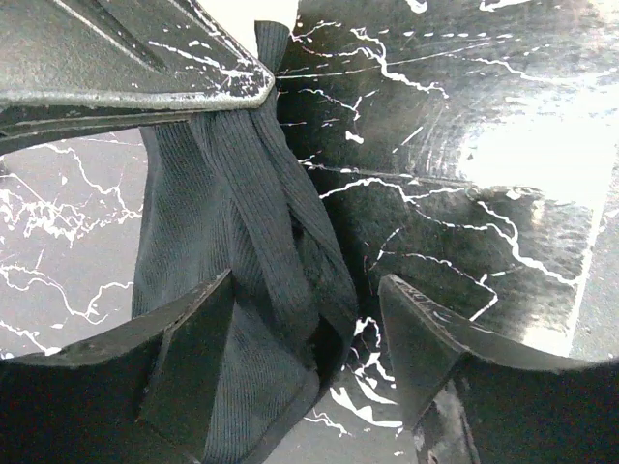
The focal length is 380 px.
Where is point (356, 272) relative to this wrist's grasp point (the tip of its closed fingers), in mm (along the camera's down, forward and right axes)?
(-3, 15, 22)

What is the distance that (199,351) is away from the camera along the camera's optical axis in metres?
0.110

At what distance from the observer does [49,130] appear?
4.07 inches

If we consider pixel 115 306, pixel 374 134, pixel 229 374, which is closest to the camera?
pixel 374 134

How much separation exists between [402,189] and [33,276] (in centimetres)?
27.2

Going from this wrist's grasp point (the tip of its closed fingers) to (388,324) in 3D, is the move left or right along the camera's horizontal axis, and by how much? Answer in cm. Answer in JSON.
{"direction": "right", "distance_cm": 3.1}

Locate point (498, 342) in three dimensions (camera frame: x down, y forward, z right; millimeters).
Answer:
(24, 83, 42)

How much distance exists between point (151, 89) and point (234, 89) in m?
0.026

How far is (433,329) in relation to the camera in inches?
3.62

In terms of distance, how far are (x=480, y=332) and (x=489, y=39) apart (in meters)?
0.107

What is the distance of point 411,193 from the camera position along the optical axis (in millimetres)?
151

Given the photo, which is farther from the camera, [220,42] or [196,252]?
[196,252]

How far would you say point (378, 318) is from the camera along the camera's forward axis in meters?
0.161

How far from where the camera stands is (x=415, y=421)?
105mm

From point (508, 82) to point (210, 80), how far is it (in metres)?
0.103

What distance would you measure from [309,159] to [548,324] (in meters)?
0.114

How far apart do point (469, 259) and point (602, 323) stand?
0.154ft

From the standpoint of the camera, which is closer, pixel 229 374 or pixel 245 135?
pixel 245 135

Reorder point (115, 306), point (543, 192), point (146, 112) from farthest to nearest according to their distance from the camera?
point (115, 306) > point (543, 192) > point (146, 112)

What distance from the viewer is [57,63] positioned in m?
0.089

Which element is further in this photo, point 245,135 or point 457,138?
point 457,138

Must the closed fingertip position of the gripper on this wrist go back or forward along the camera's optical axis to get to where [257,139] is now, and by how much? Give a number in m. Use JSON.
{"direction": "back", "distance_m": 0.026}

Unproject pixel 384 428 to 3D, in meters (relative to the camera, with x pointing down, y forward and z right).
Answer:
(0.084, 0.163, 0.032)

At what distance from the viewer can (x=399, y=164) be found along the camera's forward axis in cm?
15.2

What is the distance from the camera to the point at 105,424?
61mm

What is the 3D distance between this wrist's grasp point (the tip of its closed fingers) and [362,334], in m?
0.038

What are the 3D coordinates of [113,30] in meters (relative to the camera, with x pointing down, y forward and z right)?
(-0.054, 0.099, -0.052)
